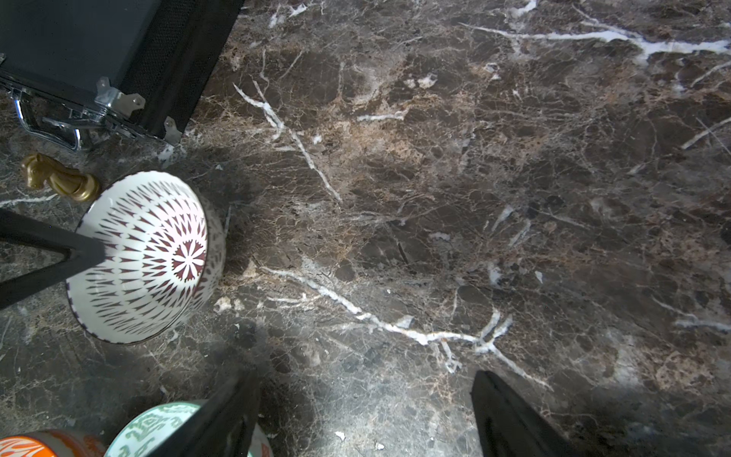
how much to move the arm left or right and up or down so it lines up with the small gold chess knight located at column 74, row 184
To center the small gold chess knight located at column 74, row 184 on the tool axis, the gripper moves 277 mm left and 18 mm up.
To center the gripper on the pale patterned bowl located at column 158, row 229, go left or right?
From the hand's current position, the pale patterned bowl located at column 158, row 229 is to the left.
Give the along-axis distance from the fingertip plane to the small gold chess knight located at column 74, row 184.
The axial distance from the jaws to the small gold chess knight located at column 74, row 184 is 175 mm.
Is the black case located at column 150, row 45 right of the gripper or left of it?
Measured against the claw, the black case located at column 150, row 45 lies left.
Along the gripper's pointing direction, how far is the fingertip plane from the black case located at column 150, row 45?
The black case located at column 150, row 45 lies ahead of the gripper tips, along the gripper axis, by 188 mm.
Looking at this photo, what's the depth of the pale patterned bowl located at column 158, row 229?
Measured from the camera, the pale patterned bowl located at column 158, row 229 is 217 mm away.
